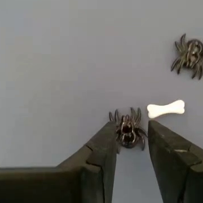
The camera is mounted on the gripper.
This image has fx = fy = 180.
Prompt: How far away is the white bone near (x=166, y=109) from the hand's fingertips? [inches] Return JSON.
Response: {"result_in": 1.3}

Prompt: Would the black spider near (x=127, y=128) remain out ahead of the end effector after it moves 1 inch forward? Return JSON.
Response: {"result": false}

